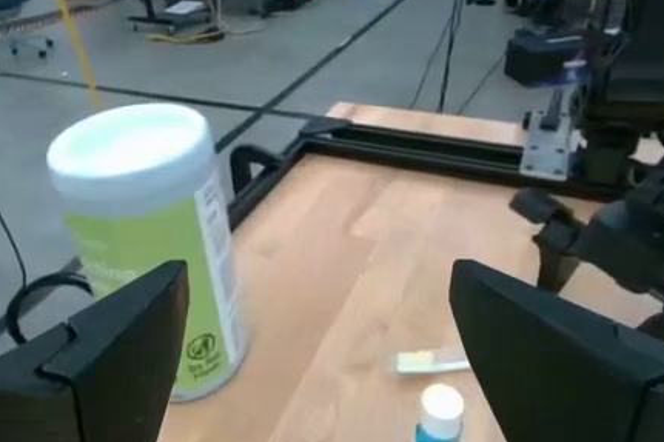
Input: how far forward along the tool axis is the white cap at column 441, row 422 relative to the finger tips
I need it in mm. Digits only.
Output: 116
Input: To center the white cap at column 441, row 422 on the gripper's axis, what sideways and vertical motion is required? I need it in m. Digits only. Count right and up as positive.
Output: [+0.082, -0.157]
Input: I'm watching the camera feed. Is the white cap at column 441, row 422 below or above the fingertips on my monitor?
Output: below
